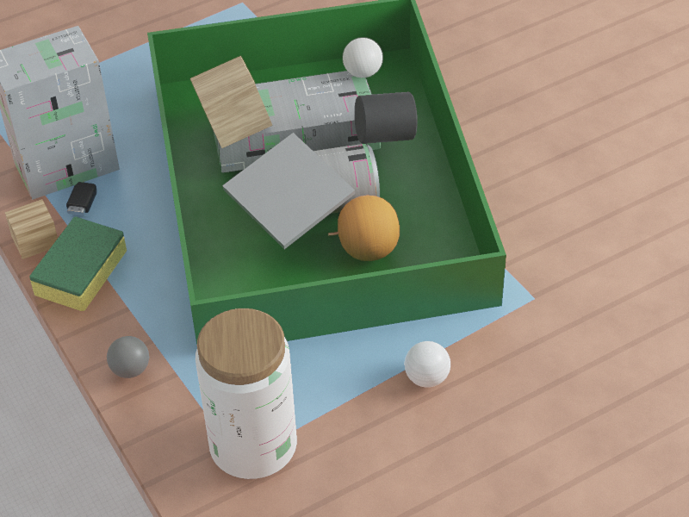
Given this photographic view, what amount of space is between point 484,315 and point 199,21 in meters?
0.553

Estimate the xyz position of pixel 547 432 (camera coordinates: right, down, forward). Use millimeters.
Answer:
(185, 158, 1353)

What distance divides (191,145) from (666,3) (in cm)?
59.5

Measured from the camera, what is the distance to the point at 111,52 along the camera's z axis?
1724 millimetres

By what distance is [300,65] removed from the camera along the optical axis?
1696 mm

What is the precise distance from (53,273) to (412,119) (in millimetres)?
390

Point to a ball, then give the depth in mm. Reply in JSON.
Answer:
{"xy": [127, 357], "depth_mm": 1378}

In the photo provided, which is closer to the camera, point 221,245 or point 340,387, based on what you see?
point 340,387

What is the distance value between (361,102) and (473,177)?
139 millimetres

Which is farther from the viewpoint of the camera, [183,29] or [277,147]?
[183,29]

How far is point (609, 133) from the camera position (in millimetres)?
1613

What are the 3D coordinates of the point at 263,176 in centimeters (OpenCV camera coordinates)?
(-8.0, -8.2, 147.7)

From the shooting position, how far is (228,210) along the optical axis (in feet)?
5.068

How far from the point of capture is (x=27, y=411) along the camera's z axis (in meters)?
2.466

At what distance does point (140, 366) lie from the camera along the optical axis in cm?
138.6

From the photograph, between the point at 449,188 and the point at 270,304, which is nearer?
the point at 270,304

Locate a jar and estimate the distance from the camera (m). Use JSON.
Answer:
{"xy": [246, 393], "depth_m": 1.225}

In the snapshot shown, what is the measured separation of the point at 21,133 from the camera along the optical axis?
1498 millimetres

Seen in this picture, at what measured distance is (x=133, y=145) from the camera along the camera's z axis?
1618 mm
